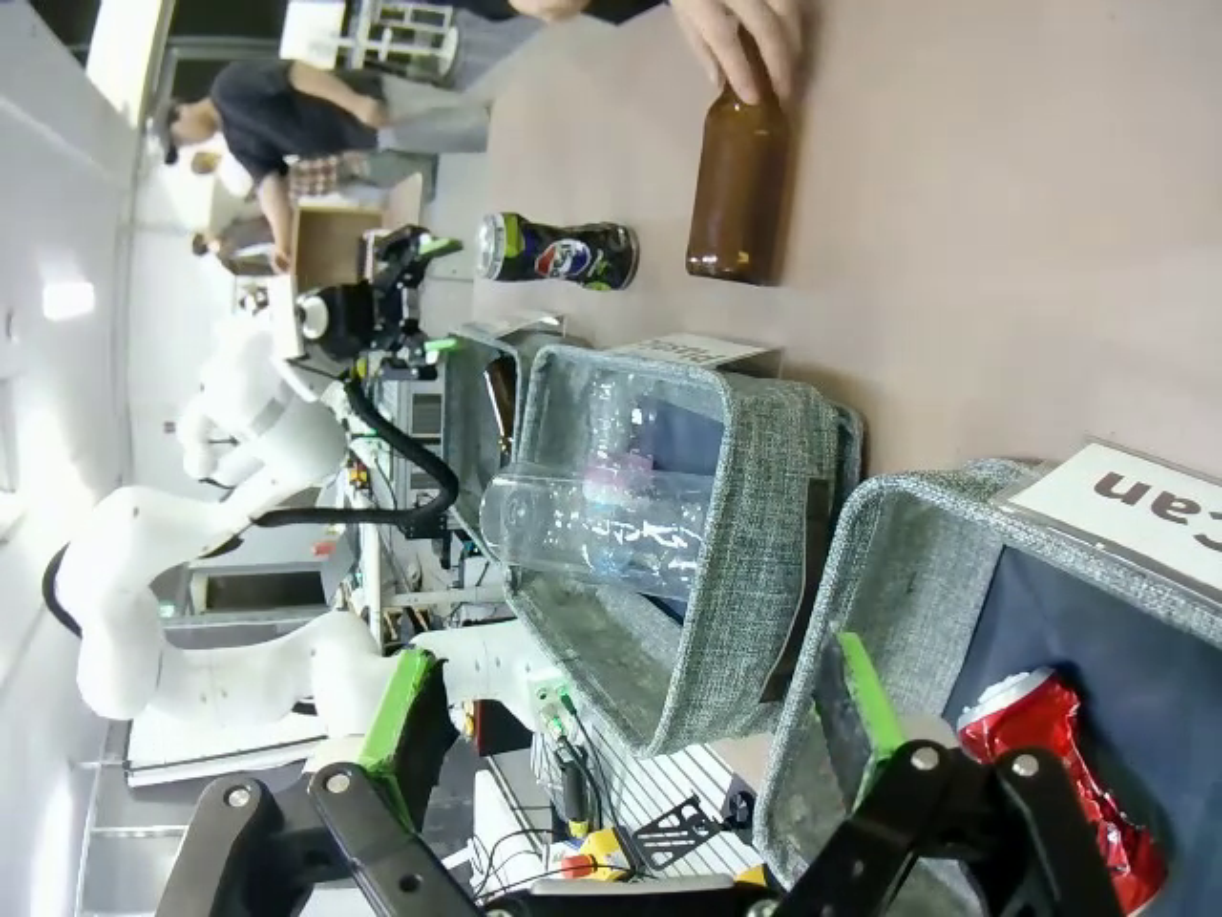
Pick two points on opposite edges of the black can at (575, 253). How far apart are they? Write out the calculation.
Real span ≈ 13.6 cm
Opposite edges: (480, 244), (638, 259)
Span in the image = √((638 - 480)² + (259 - 244)²) = 159 px
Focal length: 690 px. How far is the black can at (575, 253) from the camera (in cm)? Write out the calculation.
Depth = focal length × real span / span in the image = 690 × 13.6 / 159 = 59.0 cm
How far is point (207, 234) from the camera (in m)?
4.247
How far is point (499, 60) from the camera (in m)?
3.726
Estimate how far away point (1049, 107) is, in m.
0.247
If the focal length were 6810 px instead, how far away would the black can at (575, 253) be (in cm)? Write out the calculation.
Depth = focal length × real span / span in the image = 6810 × 13.6 / 159 = 582.5 cm
